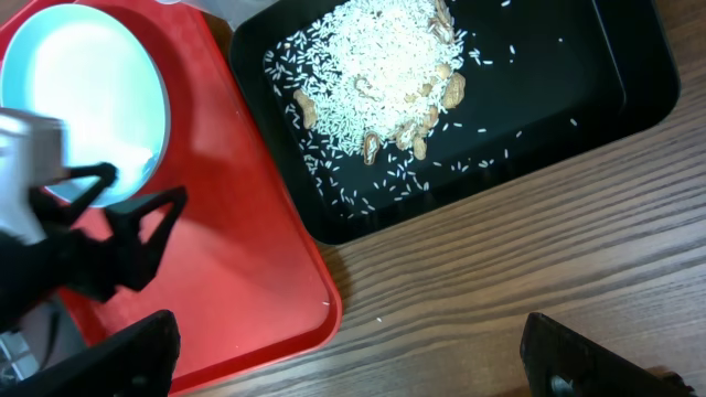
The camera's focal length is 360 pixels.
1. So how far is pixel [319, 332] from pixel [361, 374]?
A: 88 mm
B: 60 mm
B
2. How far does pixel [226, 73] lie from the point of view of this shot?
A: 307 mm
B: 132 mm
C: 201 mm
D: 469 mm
A
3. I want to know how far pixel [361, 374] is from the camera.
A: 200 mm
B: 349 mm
B
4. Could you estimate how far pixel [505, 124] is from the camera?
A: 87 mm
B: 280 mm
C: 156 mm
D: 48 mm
B
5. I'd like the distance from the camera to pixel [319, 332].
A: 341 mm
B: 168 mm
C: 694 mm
A
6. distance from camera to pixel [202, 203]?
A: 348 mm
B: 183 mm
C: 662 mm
A
